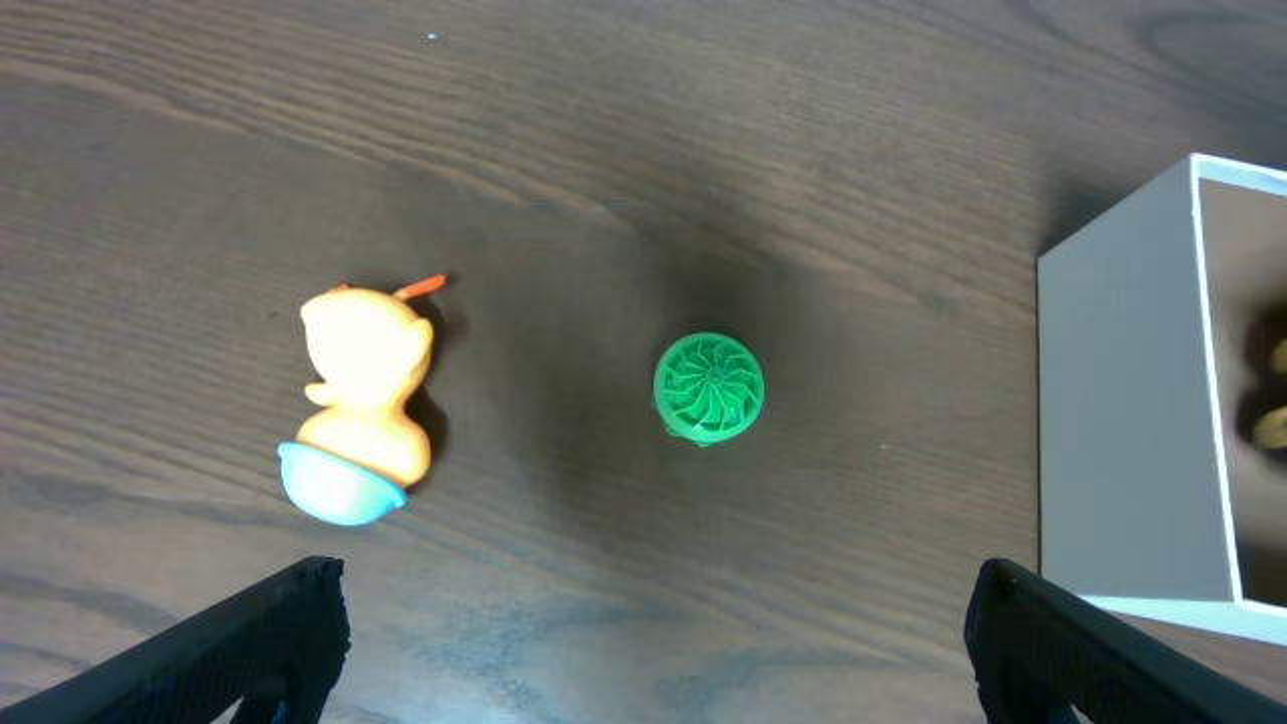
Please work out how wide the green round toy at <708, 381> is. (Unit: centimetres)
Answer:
5.1
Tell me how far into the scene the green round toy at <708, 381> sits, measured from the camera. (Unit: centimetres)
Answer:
30.0
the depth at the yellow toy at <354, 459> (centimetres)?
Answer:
26.2
